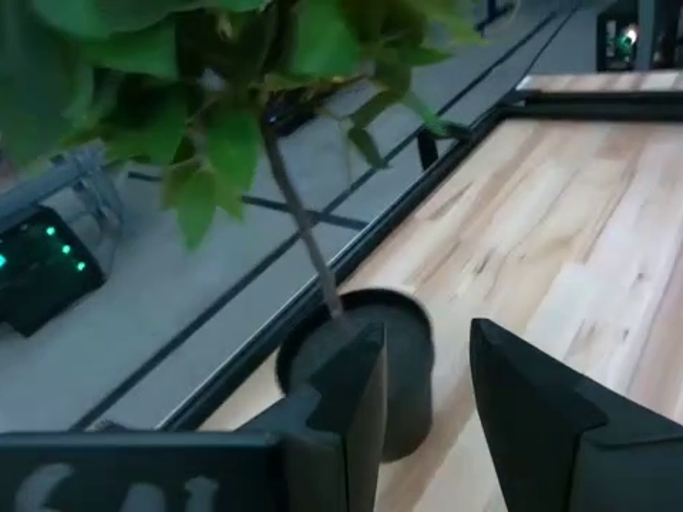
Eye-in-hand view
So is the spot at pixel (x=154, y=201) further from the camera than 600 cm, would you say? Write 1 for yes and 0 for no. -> 0
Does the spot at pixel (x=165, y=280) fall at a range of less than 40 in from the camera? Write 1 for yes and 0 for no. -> 0
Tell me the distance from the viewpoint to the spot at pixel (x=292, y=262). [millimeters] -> Depth: 2228 mm.
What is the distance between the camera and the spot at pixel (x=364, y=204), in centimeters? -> 239.3 cm from the camera.
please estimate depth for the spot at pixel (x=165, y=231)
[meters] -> Maybe 2.828 m.
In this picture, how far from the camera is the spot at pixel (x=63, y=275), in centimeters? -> Around 244.2 cm.
